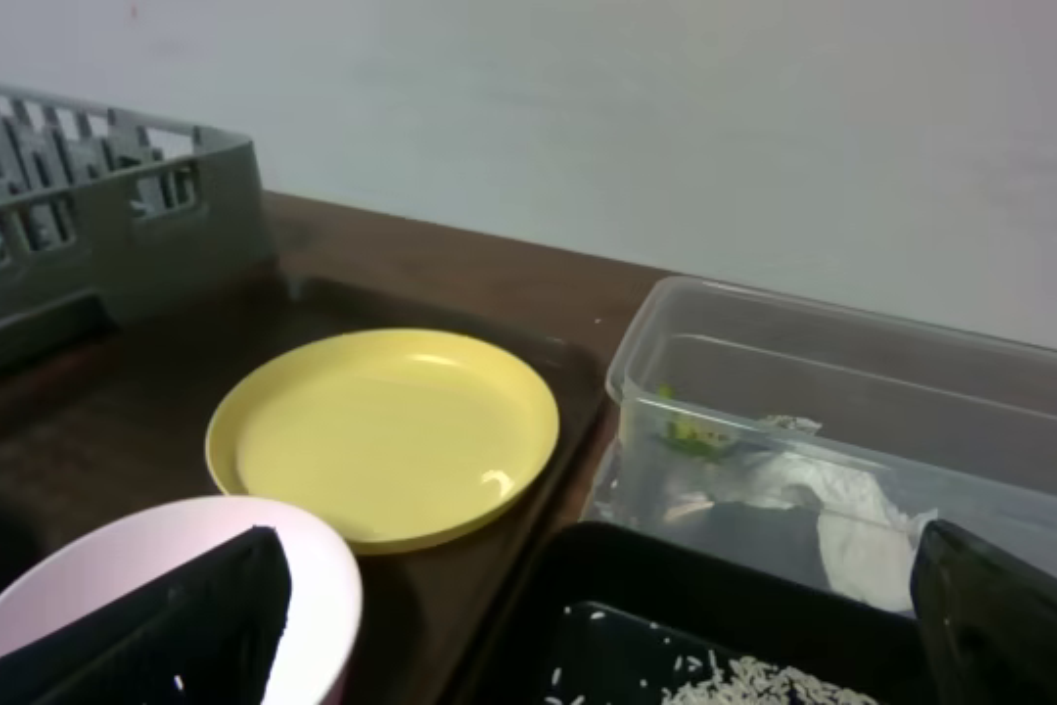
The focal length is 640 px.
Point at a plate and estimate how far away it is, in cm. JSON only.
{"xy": [386, 429], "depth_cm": 36.8}
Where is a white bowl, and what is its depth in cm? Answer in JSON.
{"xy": [155, 539], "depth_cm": 24.0}
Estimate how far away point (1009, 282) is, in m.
0.540
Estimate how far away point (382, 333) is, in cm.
42.4
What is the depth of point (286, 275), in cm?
52.5
